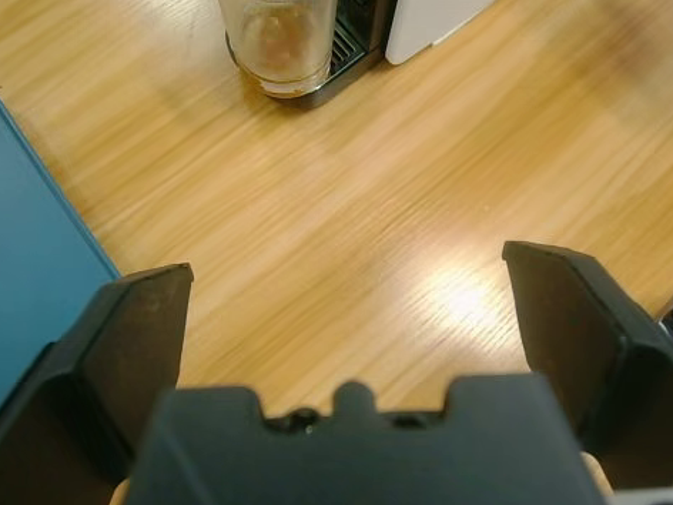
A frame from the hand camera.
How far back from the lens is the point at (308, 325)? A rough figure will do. 29 centimeters
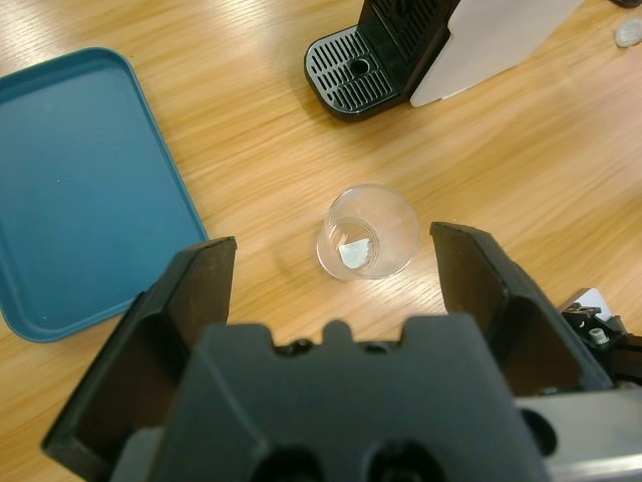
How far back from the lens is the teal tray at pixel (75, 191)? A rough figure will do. 26 centimeters
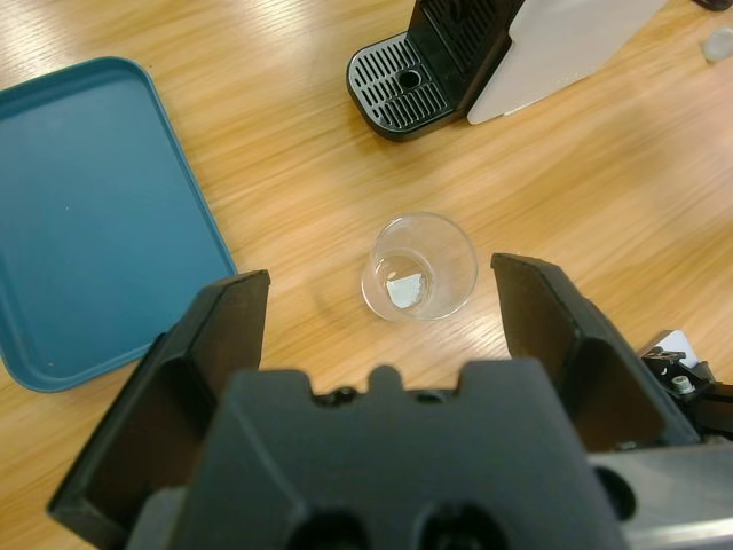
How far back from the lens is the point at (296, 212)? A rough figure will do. 29 centimeters
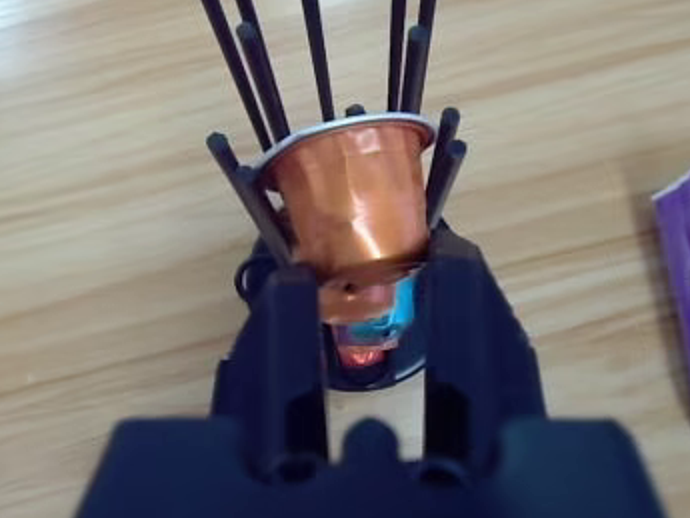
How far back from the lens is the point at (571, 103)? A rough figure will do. 33 centimeters
